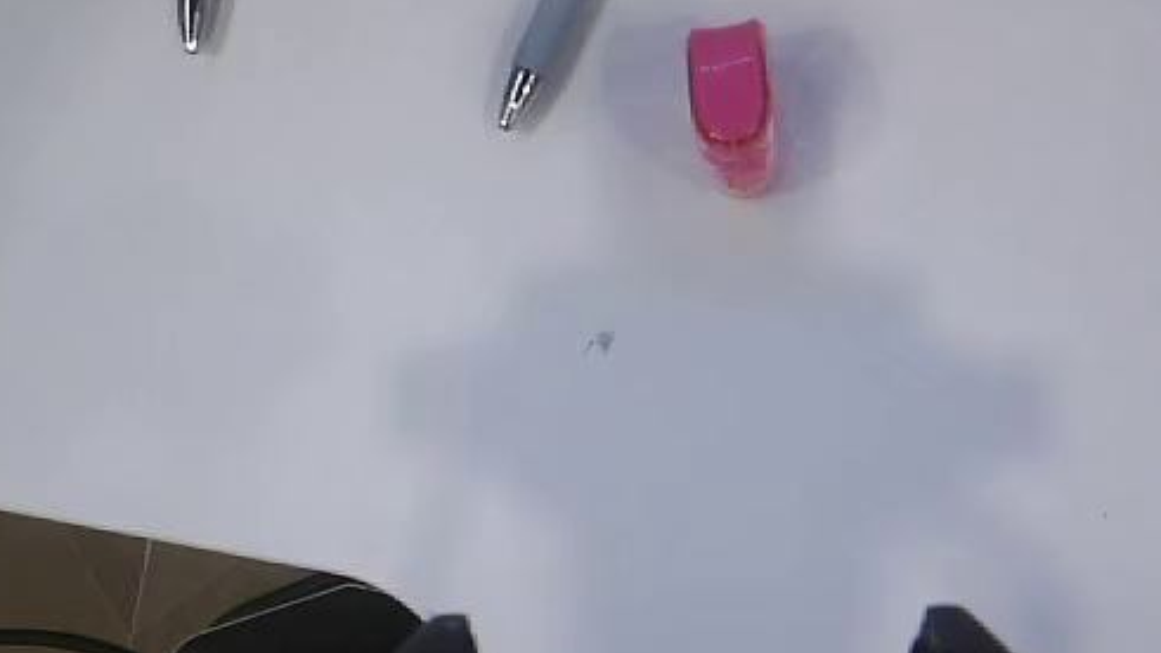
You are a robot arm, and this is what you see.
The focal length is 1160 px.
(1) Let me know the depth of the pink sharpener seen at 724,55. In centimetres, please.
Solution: 27.6cm
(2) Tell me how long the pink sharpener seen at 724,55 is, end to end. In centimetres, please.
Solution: 4.1cm
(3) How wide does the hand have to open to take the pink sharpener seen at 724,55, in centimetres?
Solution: 1.9cm
